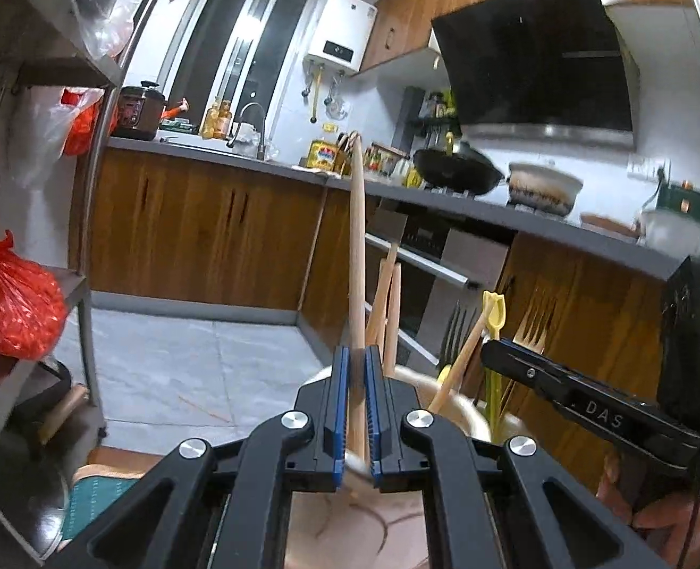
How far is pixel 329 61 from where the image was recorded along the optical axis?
1.645 meters

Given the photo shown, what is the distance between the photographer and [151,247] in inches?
49.12

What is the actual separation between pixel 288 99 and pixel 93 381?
1837 millimetres

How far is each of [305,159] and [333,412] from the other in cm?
198.6

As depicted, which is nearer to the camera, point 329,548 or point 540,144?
point 329,548

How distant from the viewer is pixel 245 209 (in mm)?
1388

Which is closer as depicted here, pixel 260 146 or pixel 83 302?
pixel 83 302

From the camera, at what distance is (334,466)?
69 millimetres

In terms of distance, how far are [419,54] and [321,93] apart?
74.2 cm

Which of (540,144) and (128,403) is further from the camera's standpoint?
(540,144)

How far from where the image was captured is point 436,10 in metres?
1.125

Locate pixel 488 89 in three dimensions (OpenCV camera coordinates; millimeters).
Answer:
(598, -844, 1141)

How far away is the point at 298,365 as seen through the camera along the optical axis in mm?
1363

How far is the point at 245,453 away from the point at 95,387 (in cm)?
84.1

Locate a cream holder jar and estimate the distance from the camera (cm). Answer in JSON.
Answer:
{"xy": [470, 410], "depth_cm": 13.9}

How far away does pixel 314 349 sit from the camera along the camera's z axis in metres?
1.494

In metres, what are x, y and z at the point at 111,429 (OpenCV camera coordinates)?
(-0.679, 0.416, 0.679)

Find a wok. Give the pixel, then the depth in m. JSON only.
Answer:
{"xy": [456, 171], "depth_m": 1.070}

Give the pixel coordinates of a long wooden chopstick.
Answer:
[356, 259]

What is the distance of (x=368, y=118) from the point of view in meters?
1.782
